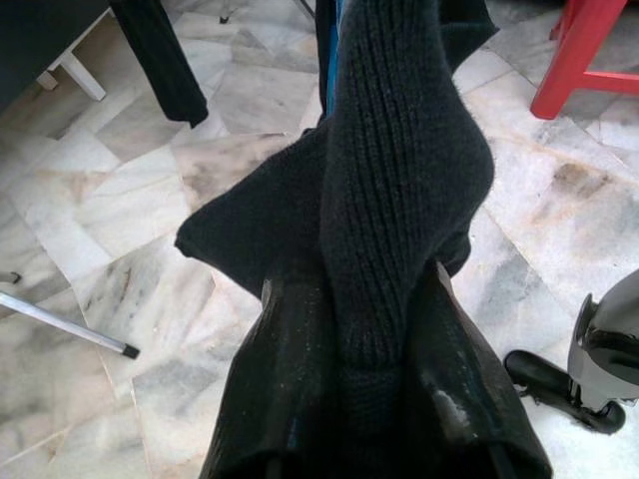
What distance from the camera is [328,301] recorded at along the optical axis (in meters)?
0.067

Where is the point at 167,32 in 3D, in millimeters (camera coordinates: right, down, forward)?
(-364, -475, 920)

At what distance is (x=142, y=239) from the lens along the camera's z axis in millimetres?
1045

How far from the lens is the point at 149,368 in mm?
882

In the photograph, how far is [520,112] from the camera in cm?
105.3

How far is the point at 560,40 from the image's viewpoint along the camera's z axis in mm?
1048

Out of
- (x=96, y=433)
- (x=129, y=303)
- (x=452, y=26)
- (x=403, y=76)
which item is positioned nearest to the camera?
(x=403, y=76)

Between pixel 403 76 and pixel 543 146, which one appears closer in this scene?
pixel 403 76

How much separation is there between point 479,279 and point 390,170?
0.862 m

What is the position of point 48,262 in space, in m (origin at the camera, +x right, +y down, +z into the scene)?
(-0.746, 0.069, 1.072)

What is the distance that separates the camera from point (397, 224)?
0.203 ft

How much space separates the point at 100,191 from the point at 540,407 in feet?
3.963

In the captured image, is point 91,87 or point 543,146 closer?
point 543,146

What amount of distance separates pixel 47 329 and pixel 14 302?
25.3cm

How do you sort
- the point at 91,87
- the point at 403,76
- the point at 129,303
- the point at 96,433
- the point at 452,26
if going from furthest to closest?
the point at 91,87, the point at 129,303, the point at 96,433, the point at 452,26, the point at 403,76

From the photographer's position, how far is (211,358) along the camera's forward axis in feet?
2.843

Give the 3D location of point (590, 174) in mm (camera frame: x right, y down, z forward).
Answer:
(618, -147, 923)

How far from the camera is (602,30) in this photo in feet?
2.810

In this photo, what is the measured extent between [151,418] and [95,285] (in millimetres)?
381

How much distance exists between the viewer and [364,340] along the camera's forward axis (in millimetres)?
63

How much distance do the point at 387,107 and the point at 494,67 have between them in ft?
4.179

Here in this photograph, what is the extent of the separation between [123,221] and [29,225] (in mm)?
313
